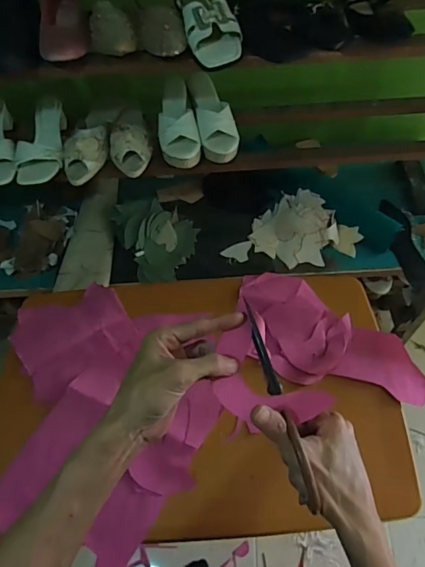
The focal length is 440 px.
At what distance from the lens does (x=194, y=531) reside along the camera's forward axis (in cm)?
70.5

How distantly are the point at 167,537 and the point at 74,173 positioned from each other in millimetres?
703

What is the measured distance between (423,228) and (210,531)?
35.98 inches

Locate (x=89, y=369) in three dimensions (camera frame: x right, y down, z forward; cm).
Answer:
(-23.6, 16.5, 83.7)

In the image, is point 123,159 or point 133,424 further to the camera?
point 123,159

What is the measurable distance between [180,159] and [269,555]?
116.9cm

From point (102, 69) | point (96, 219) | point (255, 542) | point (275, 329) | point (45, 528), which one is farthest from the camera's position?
point (255, 542)

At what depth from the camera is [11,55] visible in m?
0.700

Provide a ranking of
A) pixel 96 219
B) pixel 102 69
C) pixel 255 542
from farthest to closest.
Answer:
pixel 255 542 → pixel 96 219 → pixel 102 69

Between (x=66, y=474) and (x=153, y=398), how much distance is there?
96 mm

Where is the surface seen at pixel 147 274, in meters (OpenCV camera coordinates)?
(-0.163, -0.023, 1.087)

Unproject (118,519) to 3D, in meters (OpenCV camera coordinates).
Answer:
(-0.154, 0.390, 0.720)

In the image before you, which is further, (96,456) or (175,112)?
(175,112)

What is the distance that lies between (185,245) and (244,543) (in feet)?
3.071

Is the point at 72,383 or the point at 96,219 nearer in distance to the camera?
the point at 72,383

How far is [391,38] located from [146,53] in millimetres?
457

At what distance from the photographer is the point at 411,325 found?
57.70 inches

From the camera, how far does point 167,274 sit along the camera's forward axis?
3.559ft

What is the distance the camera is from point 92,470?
37.9 cm

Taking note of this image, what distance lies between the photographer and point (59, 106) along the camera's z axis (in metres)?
0.986

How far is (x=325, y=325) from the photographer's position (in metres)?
0.883

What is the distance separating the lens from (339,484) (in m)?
0.378

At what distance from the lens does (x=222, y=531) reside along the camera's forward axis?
2.318ft
